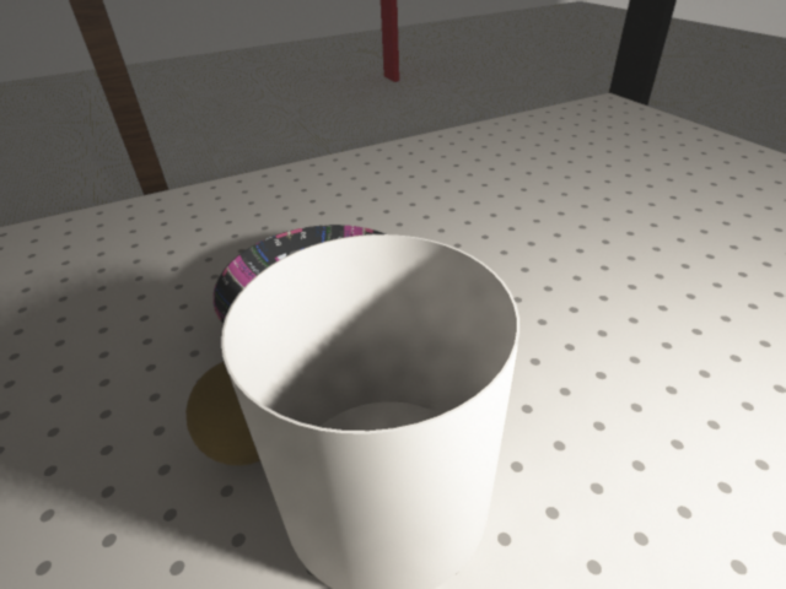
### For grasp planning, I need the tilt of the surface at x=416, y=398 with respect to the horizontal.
89 deg.

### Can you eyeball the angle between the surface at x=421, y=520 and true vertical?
0 deg.

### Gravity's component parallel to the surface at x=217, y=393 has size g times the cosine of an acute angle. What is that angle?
68 deg.

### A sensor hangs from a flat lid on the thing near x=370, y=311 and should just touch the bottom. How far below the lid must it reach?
13.6 centimeters.

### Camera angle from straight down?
52 deg.

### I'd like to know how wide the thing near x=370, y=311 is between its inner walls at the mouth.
12.5 centimeters.

